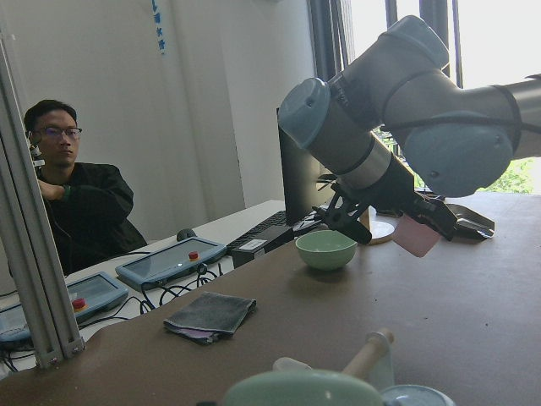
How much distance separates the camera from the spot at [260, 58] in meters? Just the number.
2.620
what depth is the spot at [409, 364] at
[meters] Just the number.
0.516
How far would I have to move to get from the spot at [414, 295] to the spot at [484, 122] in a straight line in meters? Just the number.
0.397
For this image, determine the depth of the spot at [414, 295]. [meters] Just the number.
0.685
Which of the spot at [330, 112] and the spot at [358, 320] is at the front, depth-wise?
spot at [330, 112]
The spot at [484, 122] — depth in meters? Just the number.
0.369
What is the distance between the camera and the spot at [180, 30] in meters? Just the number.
2.472
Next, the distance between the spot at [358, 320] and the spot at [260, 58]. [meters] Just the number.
2.312
